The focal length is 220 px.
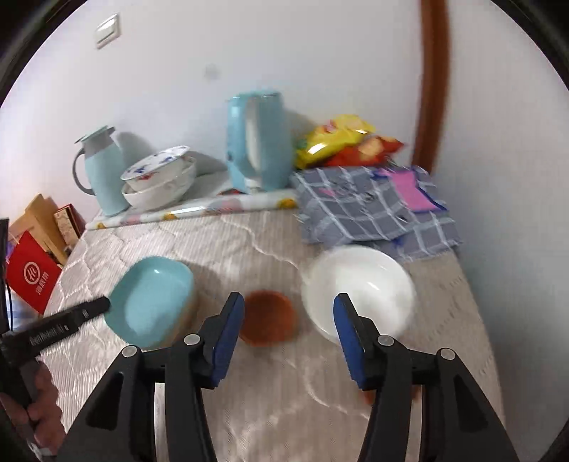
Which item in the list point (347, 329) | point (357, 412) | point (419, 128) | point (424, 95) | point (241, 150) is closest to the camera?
point (347, 329)

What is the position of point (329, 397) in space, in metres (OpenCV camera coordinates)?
(0.044, 0.169, 0.192)

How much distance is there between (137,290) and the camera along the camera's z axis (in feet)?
0.93

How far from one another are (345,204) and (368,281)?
5.30 inches

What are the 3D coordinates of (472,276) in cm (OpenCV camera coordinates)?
(42.3, 7.9, 36.6)

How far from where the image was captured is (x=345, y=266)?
0.863 ft

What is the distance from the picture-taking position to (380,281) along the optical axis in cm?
25.0

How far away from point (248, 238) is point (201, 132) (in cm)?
33.4

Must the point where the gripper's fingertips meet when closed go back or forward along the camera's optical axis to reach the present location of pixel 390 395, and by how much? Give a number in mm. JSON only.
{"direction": "back", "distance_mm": 81}

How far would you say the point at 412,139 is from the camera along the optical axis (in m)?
0.50

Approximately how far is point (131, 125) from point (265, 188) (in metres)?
0.45

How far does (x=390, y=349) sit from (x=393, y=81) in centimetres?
58.7

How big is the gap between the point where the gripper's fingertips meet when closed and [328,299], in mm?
131

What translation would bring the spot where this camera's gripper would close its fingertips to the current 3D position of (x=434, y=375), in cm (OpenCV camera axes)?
(5.3, 1.2, -7.3)

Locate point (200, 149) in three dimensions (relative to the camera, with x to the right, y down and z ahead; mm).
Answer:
(-234, -245, 510)

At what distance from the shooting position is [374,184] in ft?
1.14

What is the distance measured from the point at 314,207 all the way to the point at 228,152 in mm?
218

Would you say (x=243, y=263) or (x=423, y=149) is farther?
(x=423, y=149)

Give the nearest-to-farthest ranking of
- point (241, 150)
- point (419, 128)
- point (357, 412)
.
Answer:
point (357, 412)
point (241, 150)
point (419, 128)

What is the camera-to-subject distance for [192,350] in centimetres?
6.8

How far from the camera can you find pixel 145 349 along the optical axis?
7.68 inches

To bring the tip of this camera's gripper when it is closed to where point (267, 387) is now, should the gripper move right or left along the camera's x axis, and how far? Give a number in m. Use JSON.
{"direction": "left", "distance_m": 0.024}

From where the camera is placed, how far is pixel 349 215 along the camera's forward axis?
31.5 cm

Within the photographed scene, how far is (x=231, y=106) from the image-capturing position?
29.4 centimetres

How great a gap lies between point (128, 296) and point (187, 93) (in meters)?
0.46

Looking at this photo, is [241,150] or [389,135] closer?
[241,150]
